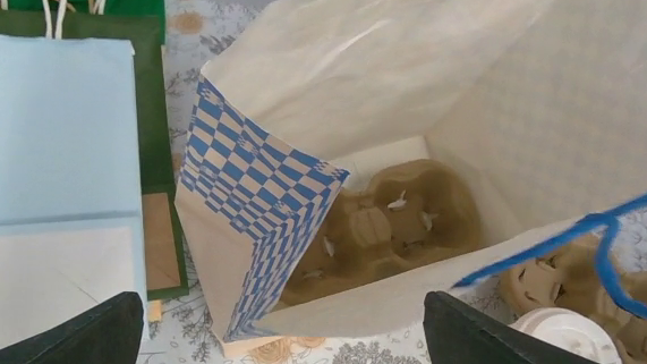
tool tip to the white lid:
30.2 cm
